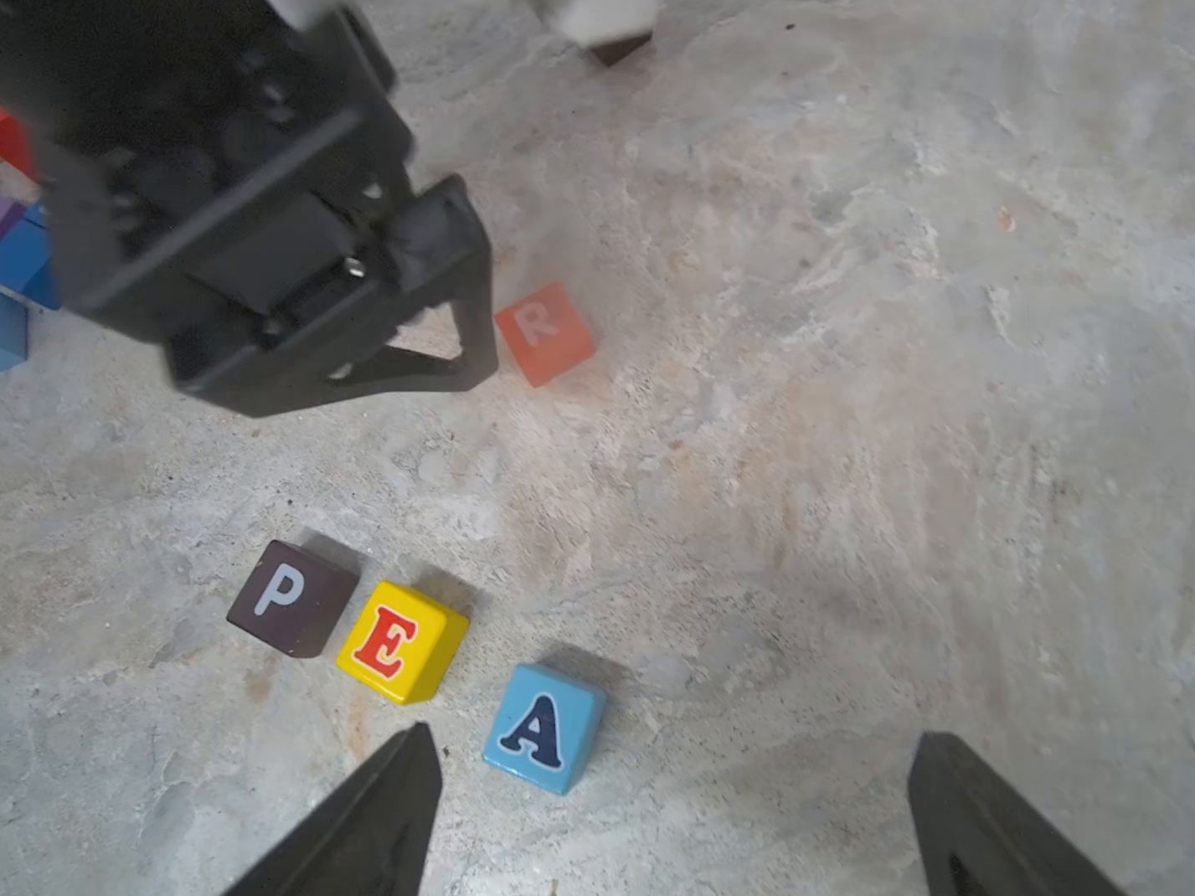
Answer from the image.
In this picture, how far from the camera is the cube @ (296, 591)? 203 millimetres.
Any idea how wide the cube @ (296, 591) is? 35 millimetres.
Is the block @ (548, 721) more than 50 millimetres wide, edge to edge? No.
